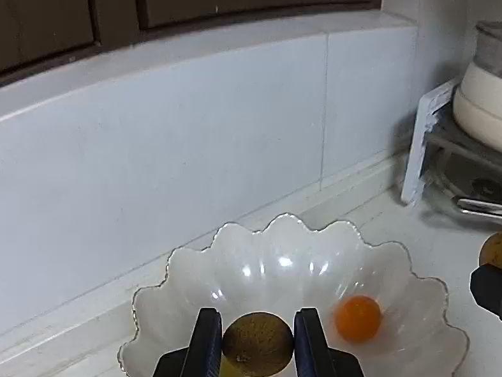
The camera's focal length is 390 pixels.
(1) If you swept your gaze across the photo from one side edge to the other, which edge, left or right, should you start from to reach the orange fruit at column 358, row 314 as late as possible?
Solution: left
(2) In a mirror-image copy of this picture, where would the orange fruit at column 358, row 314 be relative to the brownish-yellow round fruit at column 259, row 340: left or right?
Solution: left
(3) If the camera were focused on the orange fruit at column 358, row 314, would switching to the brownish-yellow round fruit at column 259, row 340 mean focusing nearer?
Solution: yes
